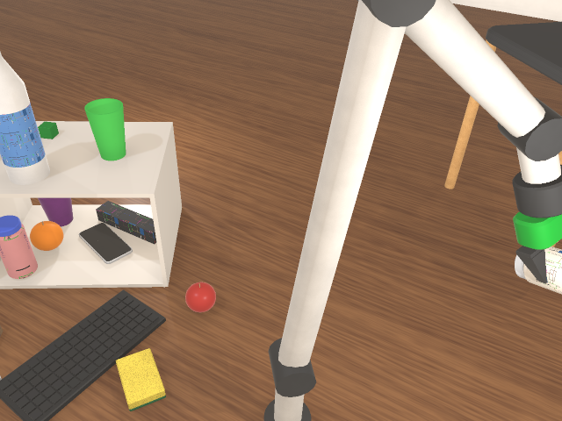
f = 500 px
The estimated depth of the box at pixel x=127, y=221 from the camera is 121.8 cm.
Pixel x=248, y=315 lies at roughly 105.7 cm from the camera.
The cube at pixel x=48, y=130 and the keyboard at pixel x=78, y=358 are 49.8 cm apart.
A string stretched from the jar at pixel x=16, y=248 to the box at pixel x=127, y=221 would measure 25.4 cm.
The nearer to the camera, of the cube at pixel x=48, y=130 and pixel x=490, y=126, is the cube at pixel x=48, y=130.
